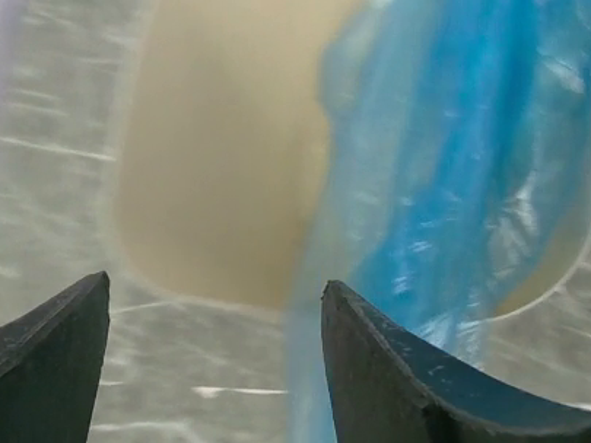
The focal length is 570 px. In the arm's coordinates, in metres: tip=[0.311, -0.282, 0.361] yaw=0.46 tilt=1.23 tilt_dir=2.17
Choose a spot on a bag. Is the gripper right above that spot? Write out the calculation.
Bag: pixel (488, 120)
Where the gripper would land: (298, 331)
Error right in the image ≈ 0.075 m
Error up in the image ≈ 0.073 m
Image right, in the arm's axes = (cos(yaw), sin(yaw)) = (cos(0.46), sin(0.46)) = (0.896, 0.444)
Image up, in the arm's axes = (-sin(yaw), cos(yaw)) = (-0.444, 0.896)
Move = error right × image right + error up × image up = 0.075 × (0.896, 0.444) + 0.073 × (-0.444, 0.896) = (0.035, 0.099) m
Goal = tip + move = (0.311, -0.282) + (0.035, 0.099) = (0.346, -0.183) m
Distance to move = √(0.035² + 0.099²) = 0.105 m
Lined up (within 0.02 m)? 0.105 ≥ 0.02, so no
